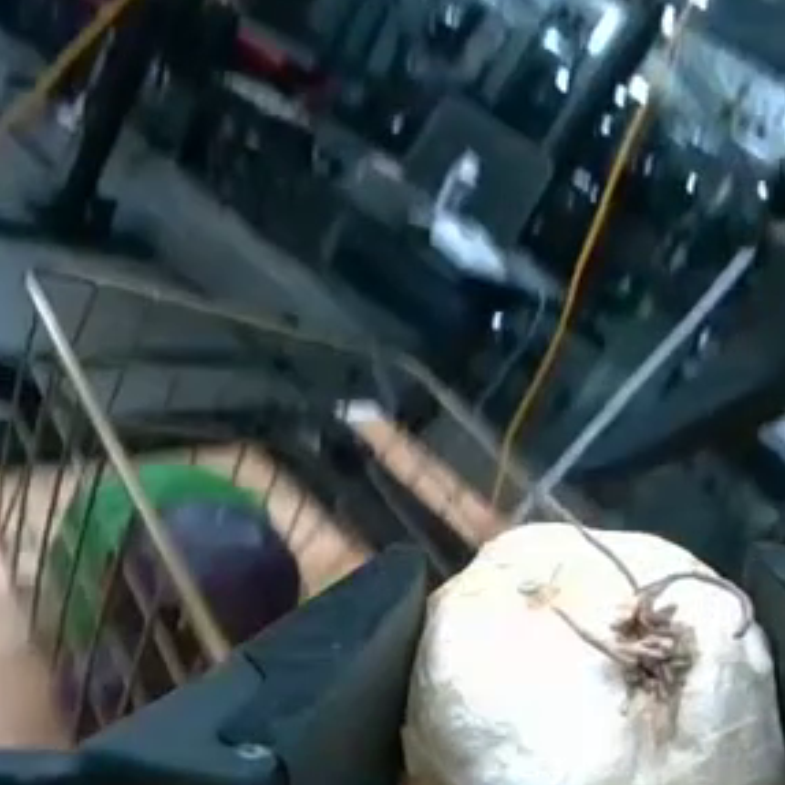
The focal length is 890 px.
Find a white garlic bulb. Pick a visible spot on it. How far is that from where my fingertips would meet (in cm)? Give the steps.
Where the fingertips would meet: pixel (585, 595), depth: about 11.0 cm
White garlic bulb: pixel (608, 720), depth: about 9.2 cm
Ahead = object depth - fingertip depth = 9.2 - 11.0 = -1.8 cm
Right of the fingertips: about 0.1 cm
Down from the fingertips: about 1.0 cm
Total distance = sqrt(ahead^2 + right^2 + down^2) = sqrt((-1.8)^2 + 0.1^2 + 1.0^2) = 2.1 cm
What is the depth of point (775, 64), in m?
3.152
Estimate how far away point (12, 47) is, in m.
3.494
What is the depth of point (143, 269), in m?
2.767
